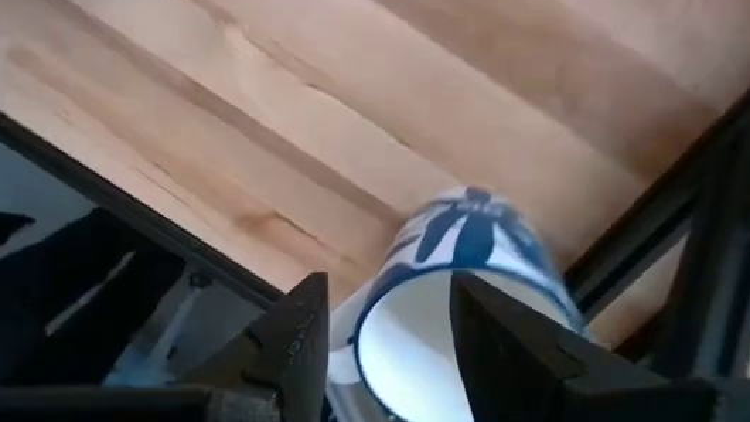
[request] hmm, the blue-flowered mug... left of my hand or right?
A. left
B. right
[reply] B.
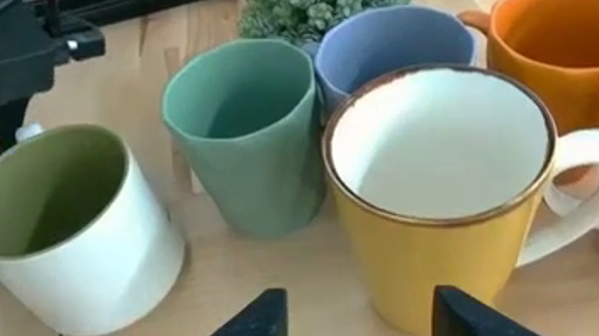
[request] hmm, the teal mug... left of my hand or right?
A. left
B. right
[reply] A.
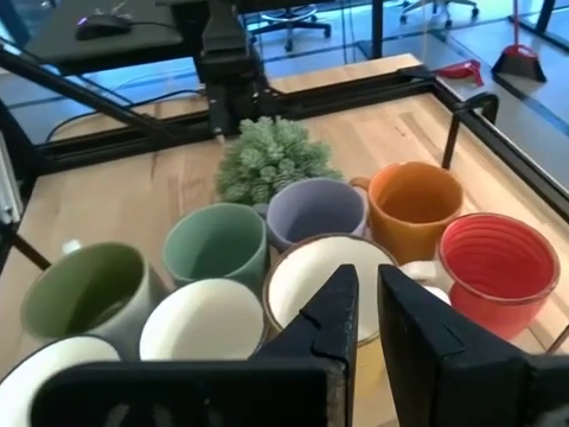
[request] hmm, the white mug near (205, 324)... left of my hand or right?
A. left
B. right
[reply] A.
